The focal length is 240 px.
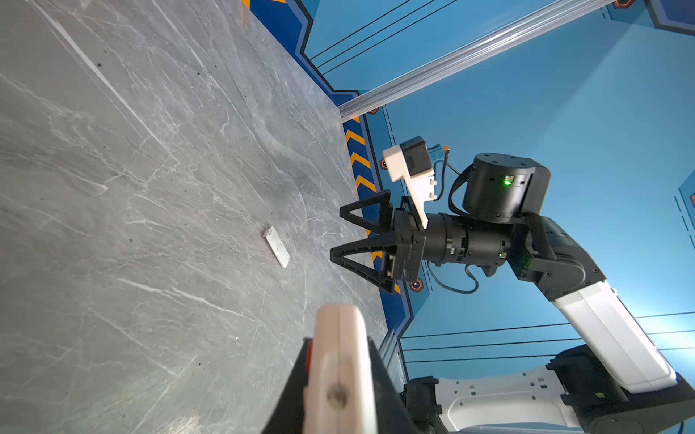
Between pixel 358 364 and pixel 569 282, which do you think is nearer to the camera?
pixel 358 364

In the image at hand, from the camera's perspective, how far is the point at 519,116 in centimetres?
69.9

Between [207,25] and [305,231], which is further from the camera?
[305,231]

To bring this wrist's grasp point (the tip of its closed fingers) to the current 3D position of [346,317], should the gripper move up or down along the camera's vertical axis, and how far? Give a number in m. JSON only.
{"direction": "up", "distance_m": 0.022}

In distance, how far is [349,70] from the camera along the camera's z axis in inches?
28.33

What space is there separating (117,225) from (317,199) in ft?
1.17

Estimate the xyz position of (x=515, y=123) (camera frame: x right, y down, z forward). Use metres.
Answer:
(0.511, -0.242, 0.703)

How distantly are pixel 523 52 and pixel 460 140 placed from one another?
274mm

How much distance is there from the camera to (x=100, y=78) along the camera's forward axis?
0.20 m

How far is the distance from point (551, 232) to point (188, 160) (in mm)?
415

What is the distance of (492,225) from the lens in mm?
291

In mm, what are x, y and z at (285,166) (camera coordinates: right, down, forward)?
(-95, -77, 433)

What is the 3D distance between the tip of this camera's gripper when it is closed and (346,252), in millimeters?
179

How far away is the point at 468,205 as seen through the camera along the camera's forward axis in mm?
286

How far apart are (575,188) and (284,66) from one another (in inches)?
31.17

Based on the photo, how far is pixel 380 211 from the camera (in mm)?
359

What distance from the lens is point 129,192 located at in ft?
0.66

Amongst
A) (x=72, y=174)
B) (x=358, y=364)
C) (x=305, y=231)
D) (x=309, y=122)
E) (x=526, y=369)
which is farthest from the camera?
(x=526, y=369)

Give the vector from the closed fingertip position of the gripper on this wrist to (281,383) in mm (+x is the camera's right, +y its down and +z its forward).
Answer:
(-70, 150, 212)

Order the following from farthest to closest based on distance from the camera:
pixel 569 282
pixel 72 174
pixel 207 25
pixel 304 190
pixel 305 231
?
pixel 304 190 → pixel 305 231 → pixel 207 25 → pixel 569 282 → pixel 72 174

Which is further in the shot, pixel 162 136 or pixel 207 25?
pixel 207 25

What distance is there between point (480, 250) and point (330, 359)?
281 millimetres

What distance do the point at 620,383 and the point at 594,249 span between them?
449 millimetres

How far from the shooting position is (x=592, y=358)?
349 millimetres

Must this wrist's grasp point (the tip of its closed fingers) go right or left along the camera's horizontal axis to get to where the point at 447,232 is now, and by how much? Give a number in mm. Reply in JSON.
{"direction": "right", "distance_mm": 130}

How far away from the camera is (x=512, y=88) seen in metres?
0.71

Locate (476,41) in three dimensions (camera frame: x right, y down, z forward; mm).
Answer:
(402, -466, 705)
